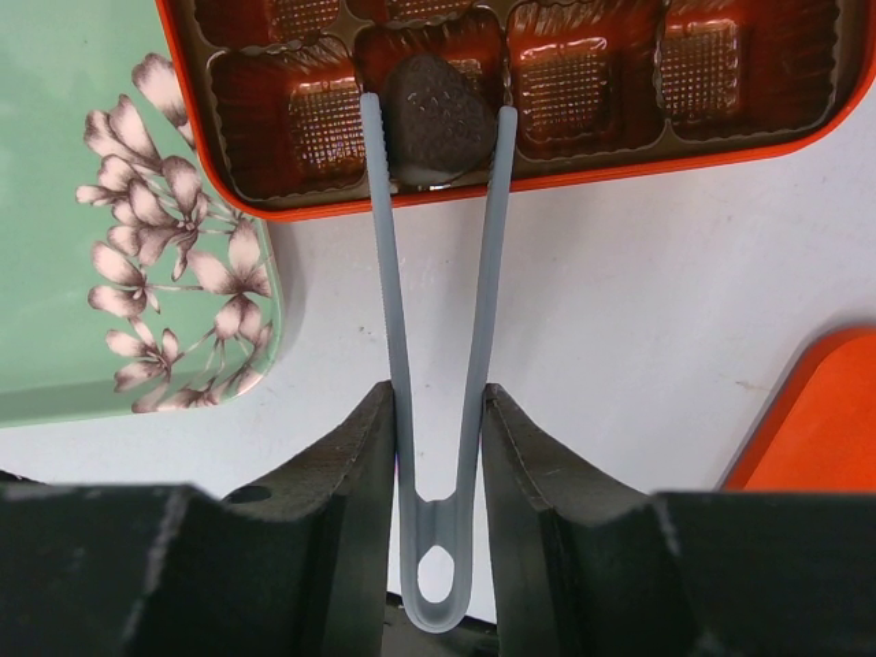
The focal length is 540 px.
Quick one: fingertip distance to the dark heart-shaped chocolate in mm? Just the number.
70

What's the along-axis gap between the gripper tips and the green flowered tray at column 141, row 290 in mm? Just the number.
76

Where does the green flowered tray sit, left or right, with respect to the gripper?
left

